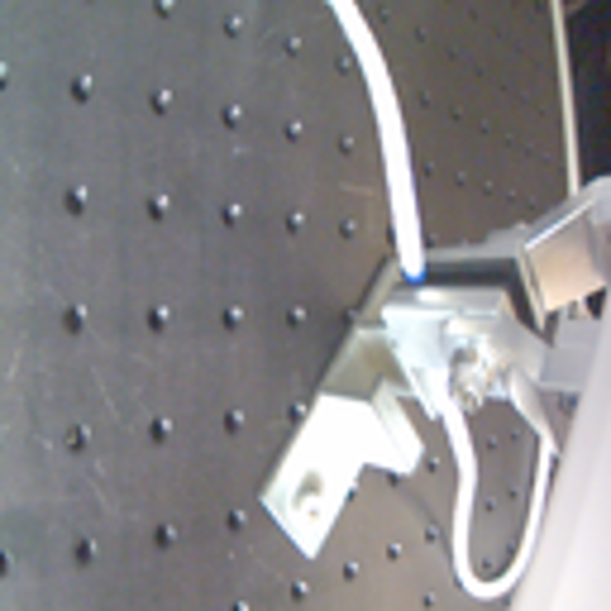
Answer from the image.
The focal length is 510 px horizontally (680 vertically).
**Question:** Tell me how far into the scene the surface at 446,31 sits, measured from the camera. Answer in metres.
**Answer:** about 0.228 metres

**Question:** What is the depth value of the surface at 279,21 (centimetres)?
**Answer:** about 16.9 centimetres

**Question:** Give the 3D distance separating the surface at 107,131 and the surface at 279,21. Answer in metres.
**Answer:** about 0.070 metres

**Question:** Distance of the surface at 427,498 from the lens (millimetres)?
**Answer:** about 211 millimetres

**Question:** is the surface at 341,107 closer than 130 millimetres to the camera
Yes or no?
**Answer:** no

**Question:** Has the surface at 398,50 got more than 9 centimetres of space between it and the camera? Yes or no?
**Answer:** yes

